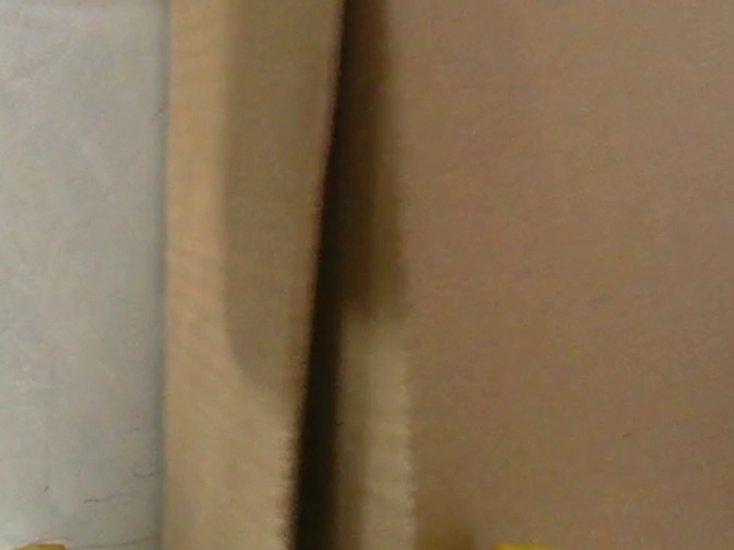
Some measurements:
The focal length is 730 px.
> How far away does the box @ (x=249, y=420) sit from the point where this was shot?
~10.3 centimetres
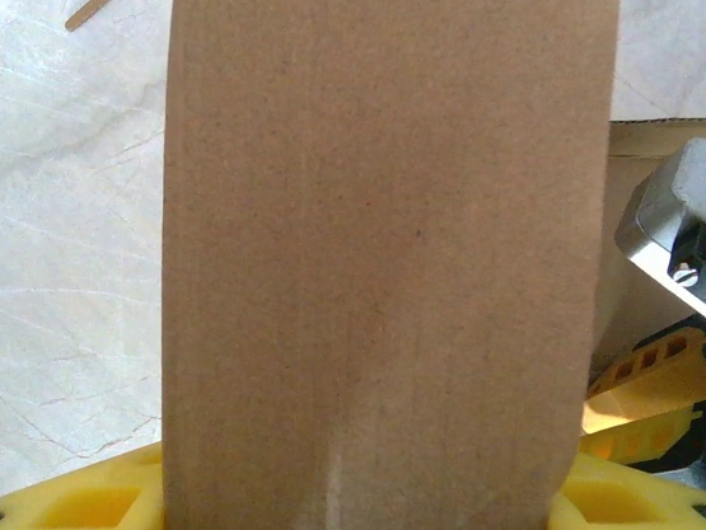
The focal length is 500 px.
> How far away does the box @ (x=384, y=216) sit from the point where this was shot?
~5.6 centimetres
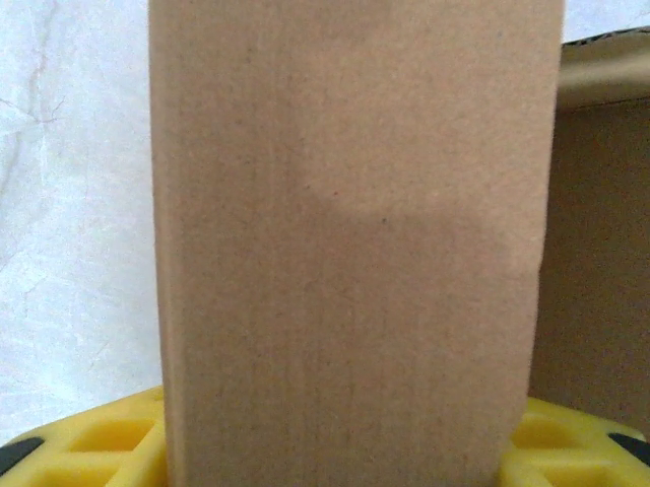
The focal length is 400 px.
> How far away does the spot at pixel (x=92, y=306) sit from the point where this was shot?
~18.8 centimetres
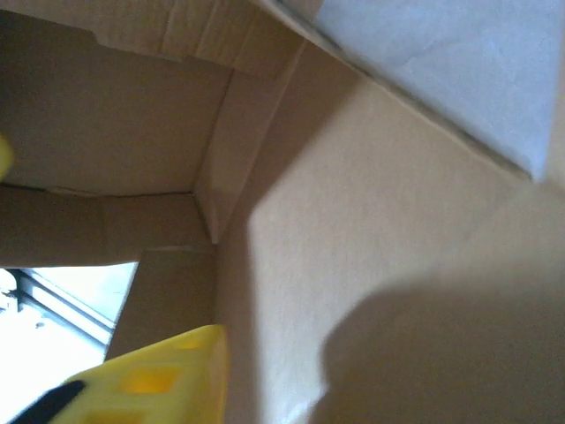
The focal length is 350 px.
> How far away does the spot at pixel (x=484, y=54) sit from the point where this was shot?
~17.1 centimetres
